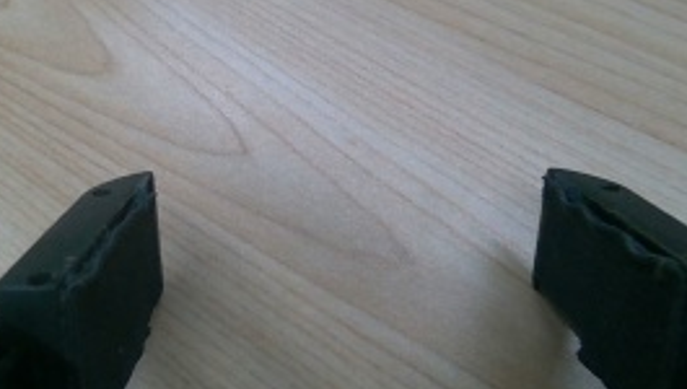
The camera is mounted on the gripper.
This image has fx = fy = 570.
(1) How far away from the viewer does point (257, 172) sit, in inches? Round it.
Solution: 5
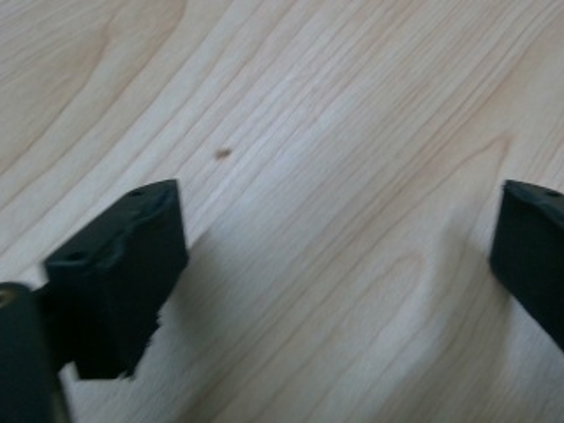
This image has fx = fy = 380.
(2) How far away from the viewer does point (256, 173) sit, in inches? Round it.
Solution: 4
